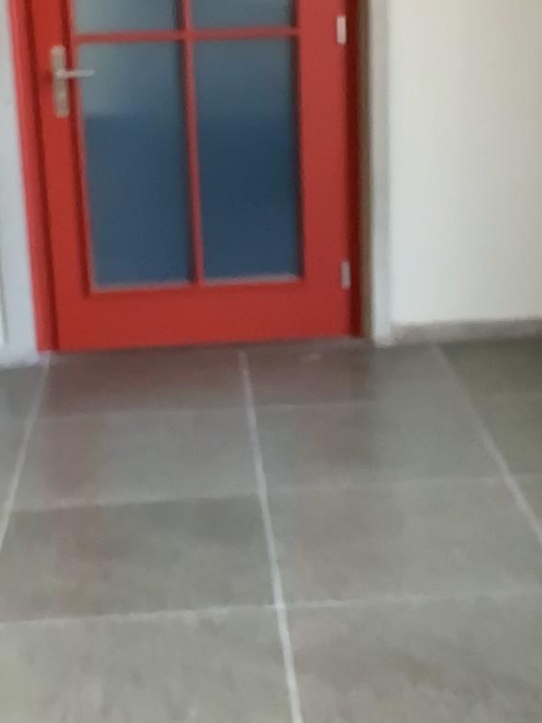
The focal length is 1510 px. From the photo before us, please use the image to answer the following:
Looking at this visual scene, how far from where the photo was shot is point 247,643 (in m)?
3.30

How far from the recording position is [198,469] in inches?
169

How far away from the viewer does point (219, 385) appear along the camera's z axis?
4.98 metres

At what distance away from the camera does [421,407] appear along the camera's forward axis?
4708 mm

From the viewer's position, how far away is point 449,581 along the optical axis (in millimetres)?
3569
